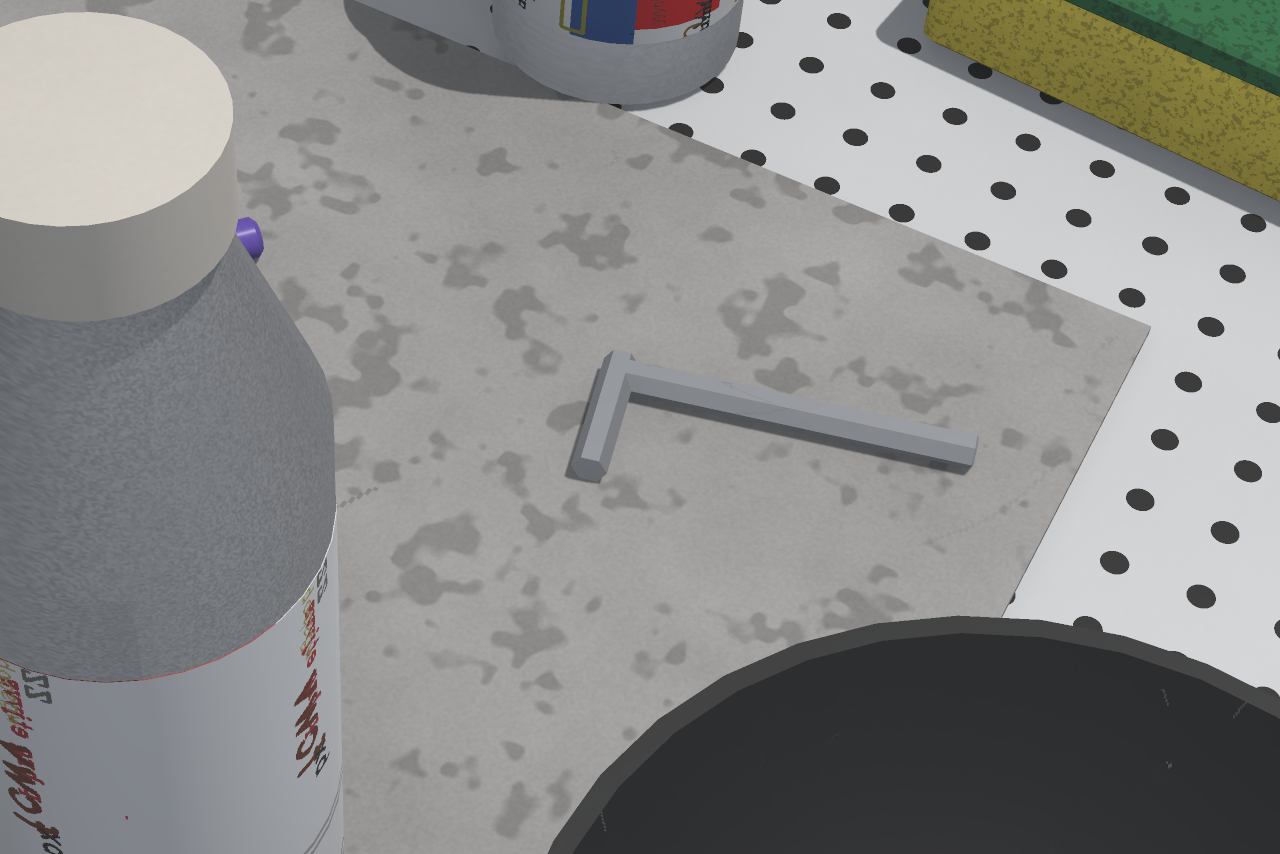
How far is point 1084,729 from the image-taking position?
1.148 feet

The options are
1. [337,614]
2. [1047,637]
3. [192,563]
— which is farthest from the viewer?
[1047,637]

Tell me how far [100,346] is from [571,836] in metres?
0.107

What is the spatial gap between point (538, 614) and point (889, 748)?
67mm

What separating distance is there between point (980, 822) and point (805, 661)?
38mm

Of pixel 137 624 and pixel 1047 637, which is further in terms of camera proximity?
pixel 1047 637

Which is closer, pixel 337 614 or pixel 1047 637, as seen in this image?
pixel 337 614

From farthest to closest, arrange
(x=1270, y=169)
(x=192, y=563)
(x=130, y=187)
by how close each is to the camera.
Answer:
(x=1270, y=169), (x=192, y=563), (x=130, y=187)

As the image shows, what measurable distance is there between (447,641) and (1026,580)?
0.314ft

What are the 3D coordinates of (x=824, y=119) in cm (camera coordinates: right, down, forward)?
(3.5, -5.9, 47.2)

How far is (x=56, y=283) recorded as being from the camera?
0.765ft

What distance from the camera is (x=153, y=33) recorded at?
24.5 centimetres

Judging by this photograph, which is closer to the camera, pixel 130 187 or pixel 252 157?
pixel 130 187

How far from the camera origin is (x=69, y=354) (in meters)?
0.242

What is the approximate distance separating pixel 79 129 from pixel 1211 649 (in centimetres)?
22.7

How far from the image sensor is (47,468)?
0.817ft

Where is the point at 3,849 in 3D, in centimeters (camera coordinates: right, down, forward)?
(-7.9, 5.3, 30.8)

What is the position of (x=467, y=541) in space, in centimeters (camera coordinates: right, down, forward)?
(-2.8, 1.8, 39.7)

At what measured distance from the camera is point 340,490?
0.402 m

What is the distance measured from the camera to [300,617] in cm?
28.0

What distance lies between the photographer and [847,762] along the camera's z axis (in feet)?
1.142

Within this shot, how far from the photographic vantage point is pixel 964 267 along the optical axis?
446 mm
